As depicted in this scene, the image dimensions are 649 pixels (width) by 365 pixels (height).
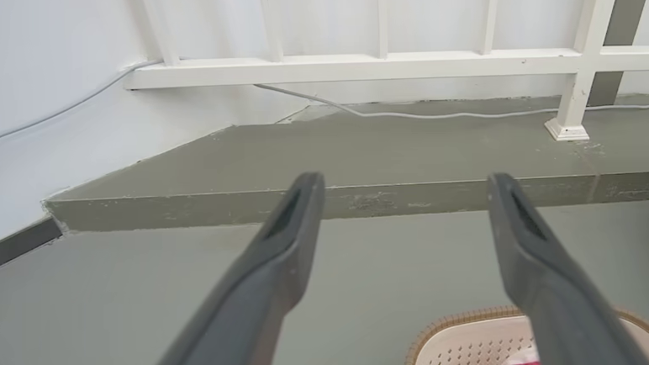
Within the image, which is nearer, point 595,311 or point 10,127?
point 595,311

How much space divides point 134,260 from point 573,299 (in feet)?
2.671

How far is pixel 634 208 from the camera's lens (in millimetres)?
713

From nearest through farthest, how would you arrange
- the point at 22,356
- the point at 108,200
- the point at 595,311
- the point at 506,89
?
the point at 595,311
the point at 22,356
the point at 108,200
the point at 506,89

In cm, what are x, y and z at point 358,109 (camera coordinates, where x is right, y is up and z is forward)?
(8.5, 17.8, 100.0)

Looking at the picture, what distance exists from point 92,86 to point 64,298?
14.06 inches

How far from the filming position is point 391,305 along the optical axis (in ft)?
2.076

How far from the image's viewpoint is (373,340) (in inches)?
23.36

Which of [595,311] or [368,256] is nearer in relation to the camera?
[595,311]

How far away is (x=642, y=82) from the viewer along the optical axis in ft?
3.013

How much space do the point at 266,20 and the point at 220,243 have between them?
0.410 meters

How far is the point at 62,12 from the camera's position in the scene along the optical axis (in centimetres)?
69.2

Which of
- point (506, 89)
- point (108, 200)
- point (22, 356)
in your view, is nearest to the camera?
point (22, 356)

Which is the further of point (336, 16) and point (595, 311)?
point (336, 16)

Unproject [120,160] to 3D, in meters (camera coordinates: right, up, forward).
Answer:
(-0.393, 0.045, 0.871)

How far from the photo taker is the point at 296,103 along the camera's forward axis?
98.7 centimetres

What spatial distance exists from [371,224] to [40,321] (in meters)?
0.547

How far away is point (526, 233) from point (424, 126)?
0.850 m

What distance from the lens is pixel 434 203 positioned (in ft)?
2.509

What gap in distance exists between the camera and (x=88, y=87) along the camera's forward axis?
2.510ft

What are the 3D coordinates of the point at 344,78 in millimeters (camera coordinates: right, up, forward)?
(38, 193, 762)

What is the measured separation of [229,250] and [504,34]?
0.764 metres

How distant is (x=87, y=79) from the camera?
2.488 ft
